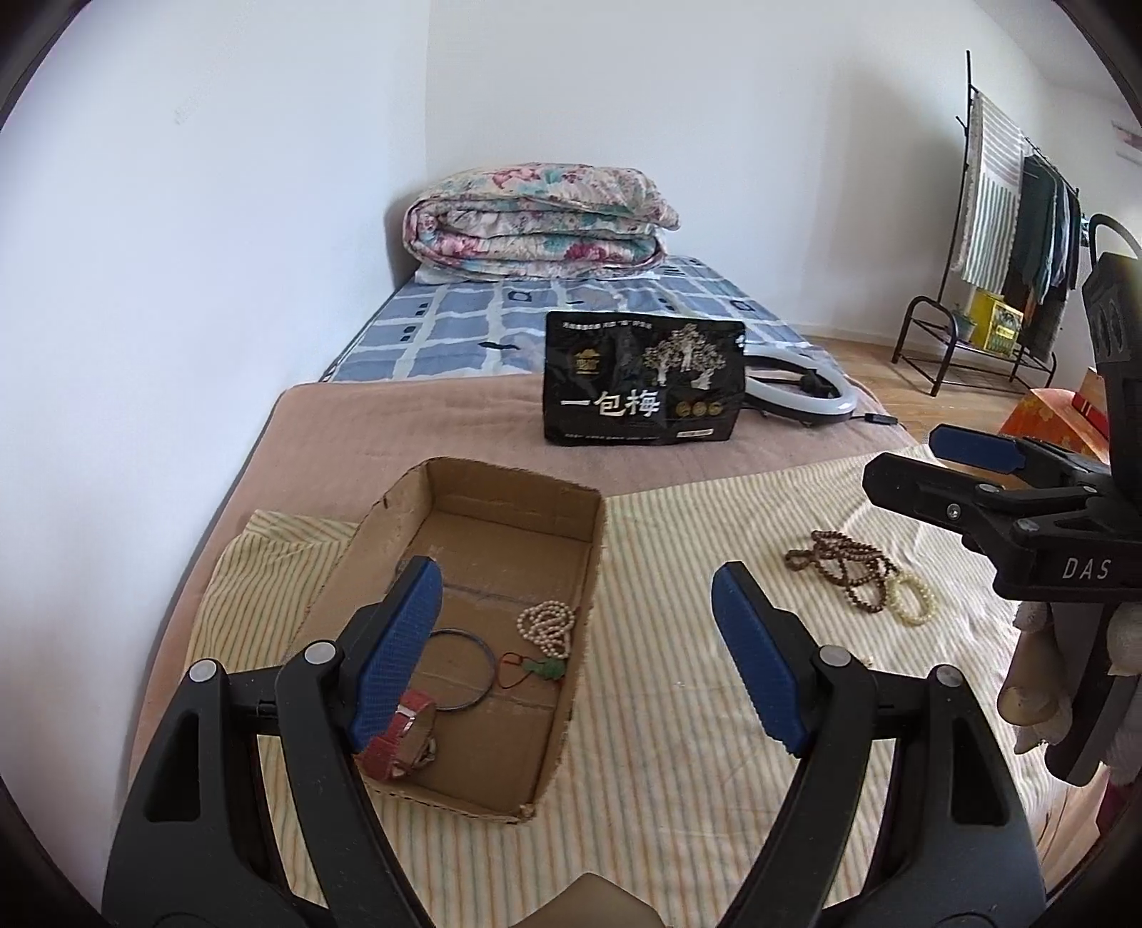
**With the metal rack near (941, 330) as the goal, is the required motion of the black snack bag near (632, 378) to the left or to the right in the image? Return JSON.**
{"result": "right"}

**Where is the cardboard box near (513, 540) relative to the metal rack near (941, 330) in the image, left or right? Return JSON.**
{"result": "left"}

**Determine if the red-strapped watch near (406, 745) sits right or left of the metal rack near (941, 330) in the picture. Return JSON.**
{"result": "left"}

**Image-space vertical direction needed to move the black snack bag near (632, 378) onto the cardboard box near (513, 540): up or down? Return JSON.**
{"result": "down"}

